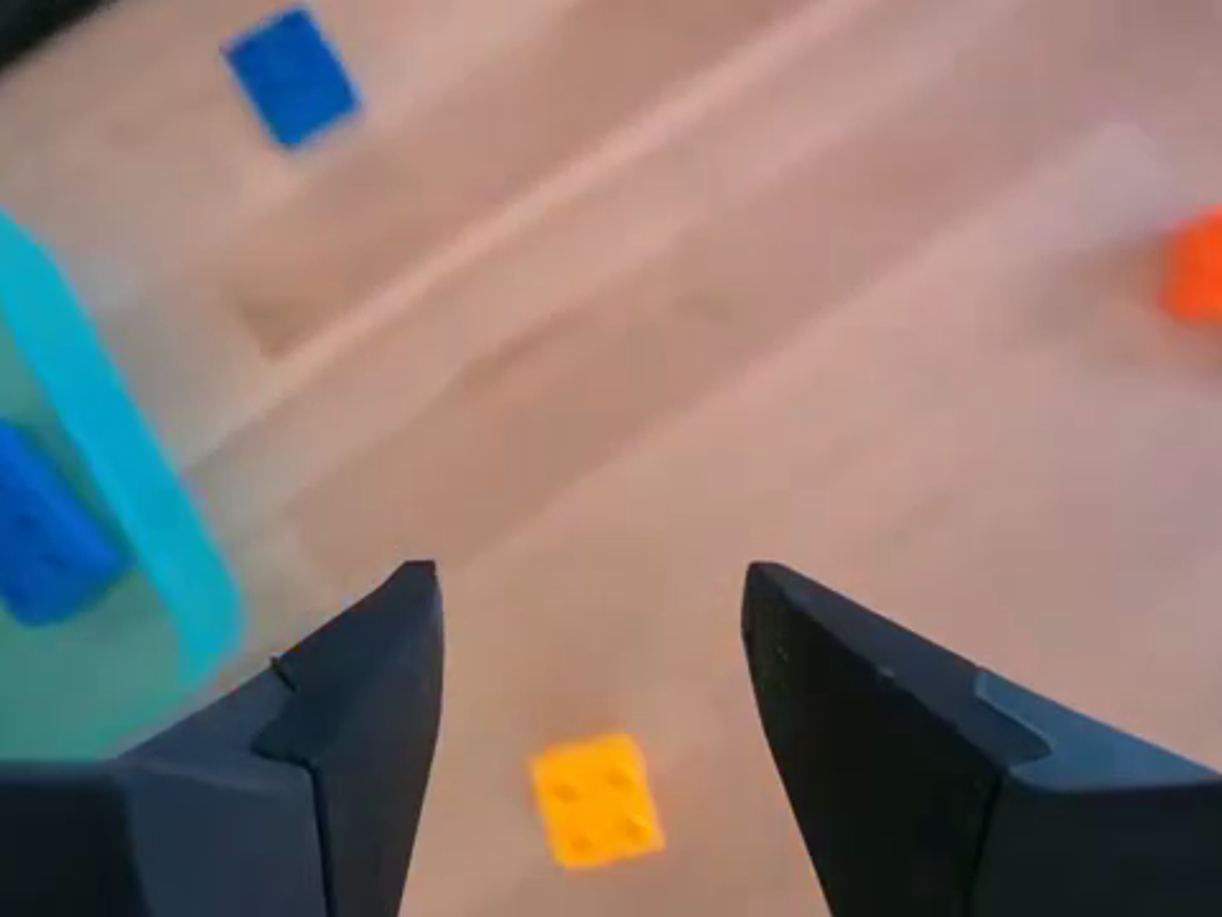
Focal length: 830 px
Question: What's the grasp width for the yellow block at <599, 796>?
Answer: 1.4 inches

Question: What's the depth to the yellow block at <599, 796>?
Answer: 10.1 inches

